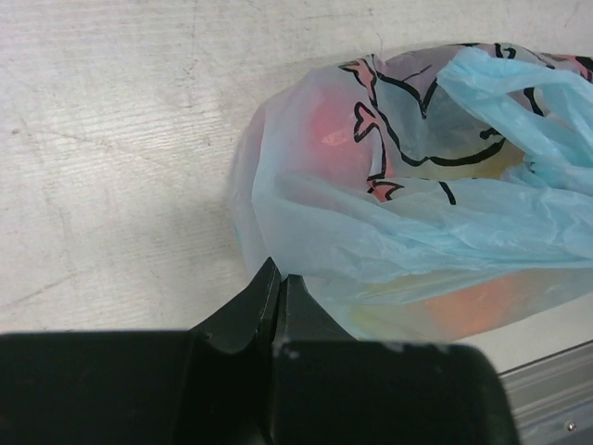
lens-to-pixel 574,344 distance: 34.7 cm.
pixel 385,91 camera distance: 24.9 cm.
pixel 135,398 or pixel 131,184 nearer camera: Pixel 135,398.
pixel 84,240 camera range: 23.2 cm.
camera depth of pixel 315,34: 25.1 cm.
